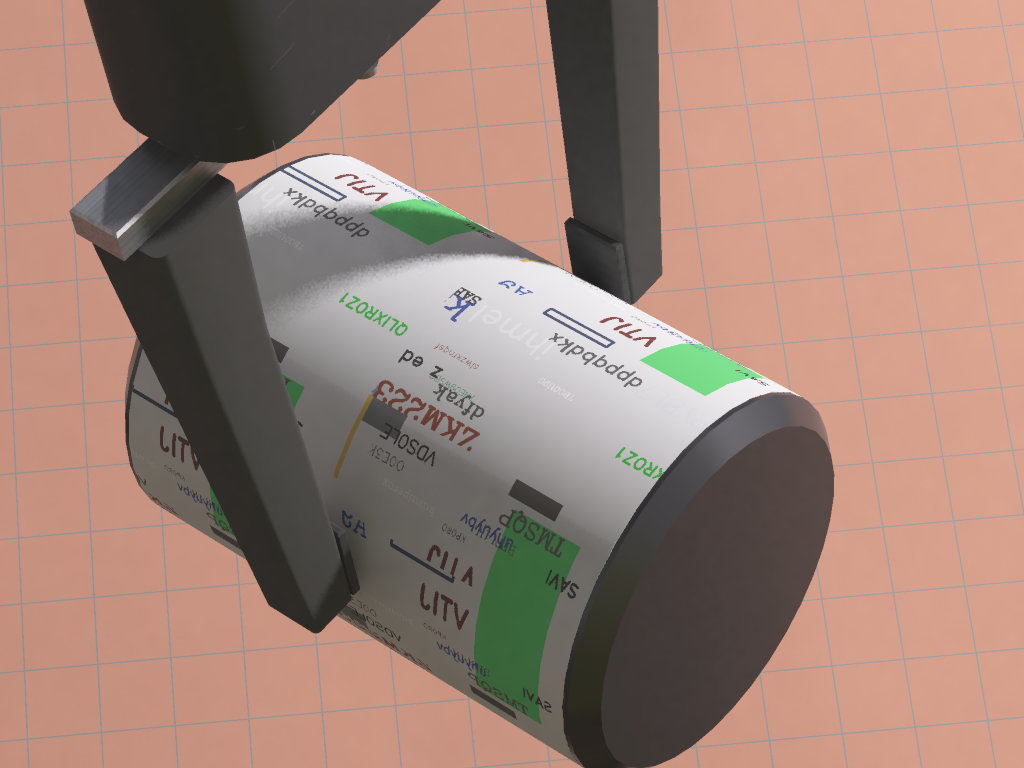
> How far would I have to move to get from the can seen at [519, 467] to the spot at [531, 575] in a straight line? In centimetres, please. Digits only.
1.8
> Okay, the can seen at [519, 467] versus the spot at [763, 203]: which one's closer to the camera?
can seen at [519, 467]
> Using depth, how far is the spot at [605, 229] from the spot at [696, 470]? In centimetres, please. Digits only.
6.5
